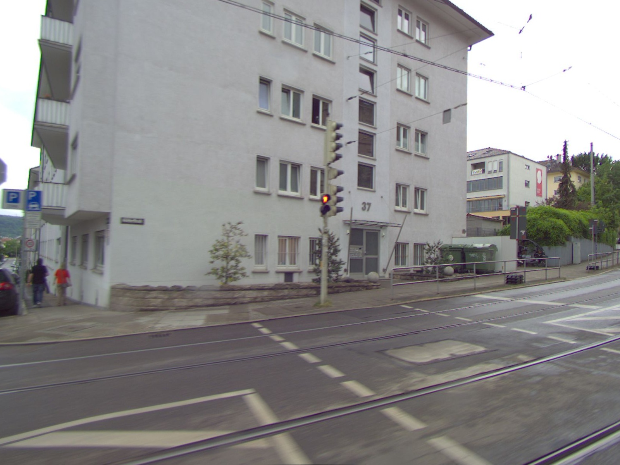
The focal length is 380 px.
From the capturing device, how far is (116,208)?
10.9 metres

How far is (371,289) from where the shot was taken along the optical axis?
42.3 feet

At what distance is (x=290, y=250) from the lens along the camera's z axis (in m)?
14.9

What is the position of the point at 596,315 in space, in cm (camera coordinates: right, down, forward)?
(639, 178, 843)

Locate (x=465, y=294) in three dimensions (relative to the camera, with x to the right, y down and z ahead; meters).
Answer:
(5.11, 1.95, 12.45)

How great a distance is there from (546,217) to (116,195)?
26517 millimetres

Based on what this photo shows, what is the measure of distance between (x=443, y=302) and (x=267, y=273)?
618 centimetres

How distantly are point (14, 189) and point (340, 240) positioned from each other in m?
11.3

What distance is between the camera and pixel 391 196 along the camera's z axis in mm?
18066

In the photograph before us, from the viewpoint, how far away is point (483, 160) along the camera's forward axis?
6760 cm

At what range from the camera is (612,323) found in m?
7.68

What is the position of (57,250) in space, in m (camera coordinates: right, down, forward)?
(-15.32, 1.04, 23.32)

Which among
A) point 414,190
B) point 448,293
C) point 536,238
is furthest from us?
point 536,238

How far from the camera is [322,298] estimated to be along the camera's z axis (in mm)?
10471

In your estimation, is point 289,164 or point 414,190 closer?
point 289,164

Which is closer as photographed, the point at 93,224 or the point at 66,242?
the point at 93,224

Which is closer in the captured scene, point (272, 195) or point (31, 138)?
point (272, 195)

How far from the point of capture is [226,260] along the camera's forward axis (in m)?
11.5

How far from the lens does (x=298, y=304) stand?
1047 centimetres

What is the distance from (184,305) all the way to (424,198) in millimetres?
13828

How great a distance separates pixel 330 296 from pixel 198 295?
383 centimetres

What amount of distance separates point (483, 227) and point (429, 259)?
11677 millimetres

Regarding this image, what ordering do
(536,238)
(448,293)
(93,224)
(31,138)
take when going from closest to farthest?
(448,293) < (93,224) < (536,238) < (31,138)
